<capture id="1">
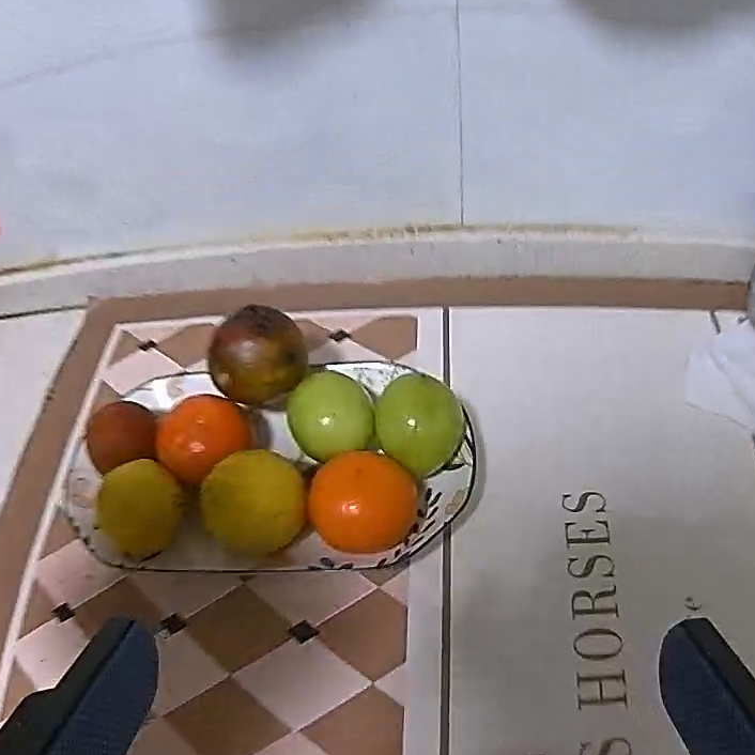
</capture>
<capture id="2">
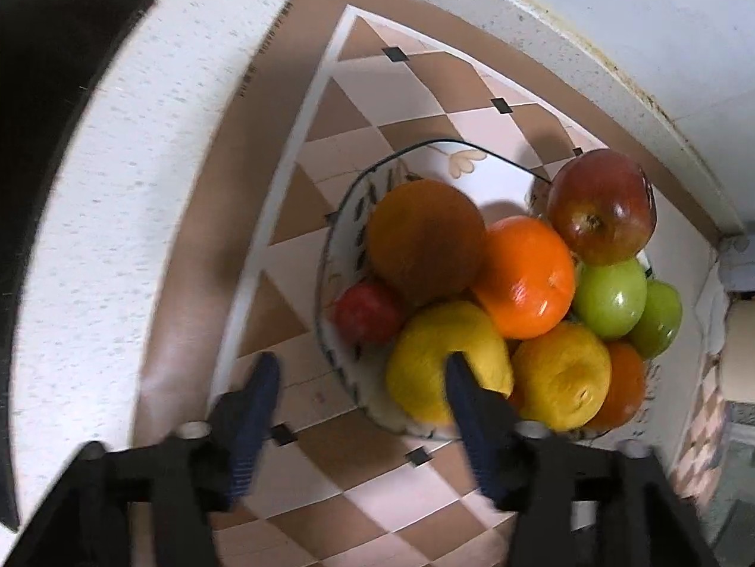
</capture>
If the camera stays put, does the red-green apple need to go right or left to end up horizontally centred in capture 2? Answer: Left.
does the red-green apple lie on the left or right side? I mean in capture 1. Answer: Left.
